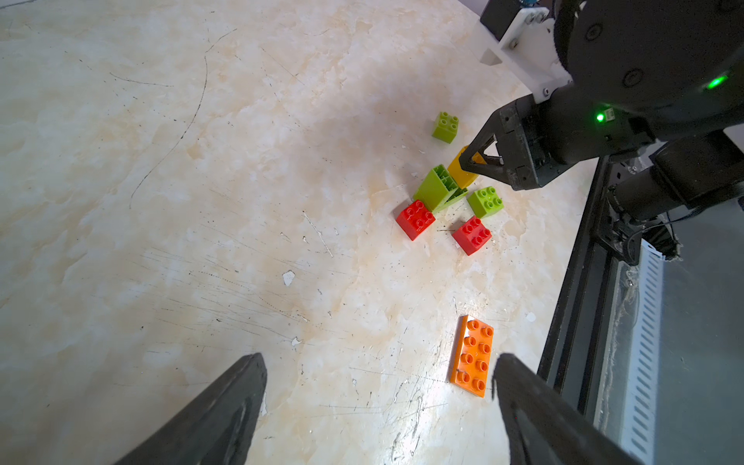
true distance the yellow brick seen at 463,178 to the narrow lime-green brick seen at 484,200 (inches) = 2
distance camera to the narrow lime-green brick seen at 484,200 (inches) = 13
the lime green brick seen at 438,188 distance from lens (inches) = 12
